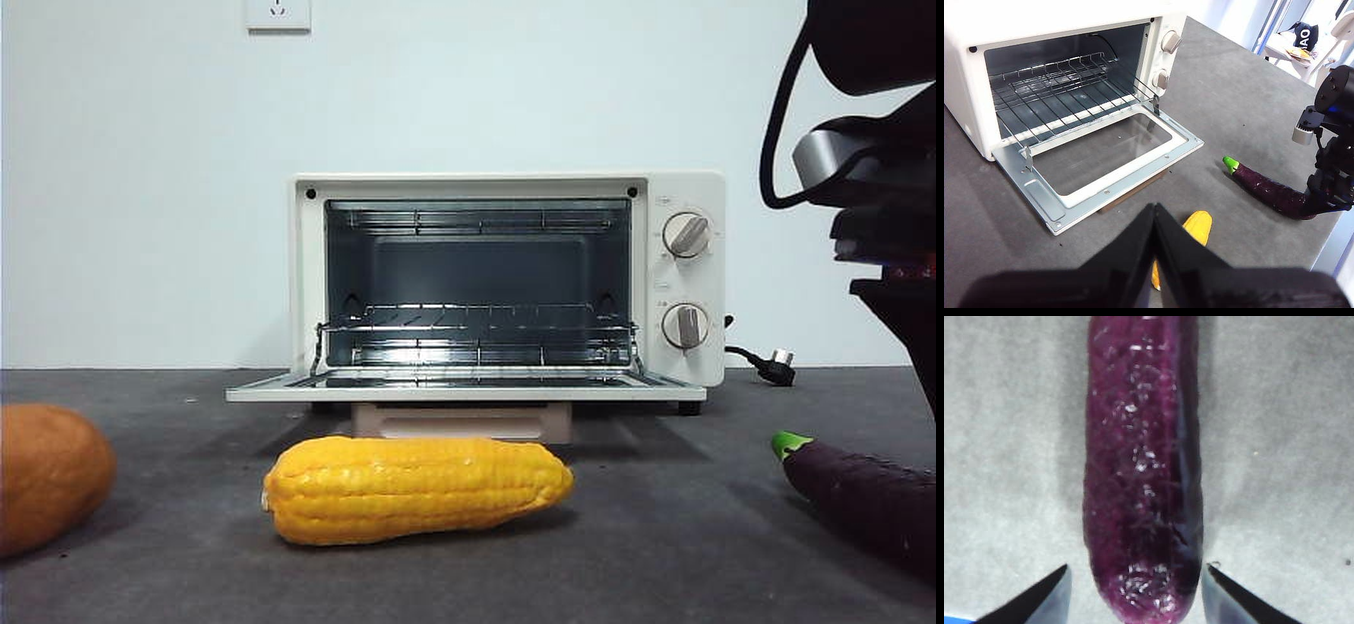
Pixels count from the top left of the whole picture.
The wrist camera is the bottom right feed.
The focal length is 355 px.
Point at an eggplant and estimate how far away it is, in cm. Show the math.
Pixel: (1141, 474)
Edges: (1084, 473), (1200, 473)
Span in the image = 1200 - 1084 = 116 px
Physical span ≈ 3.9 cm
Depth = focal length * physical span / span in the image = 355 * 3.9 / 116 = 11.9 cm
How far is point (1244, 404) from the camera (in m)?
0.140
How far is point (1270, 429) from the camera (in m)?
0.142
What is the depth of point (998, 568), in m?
0.171
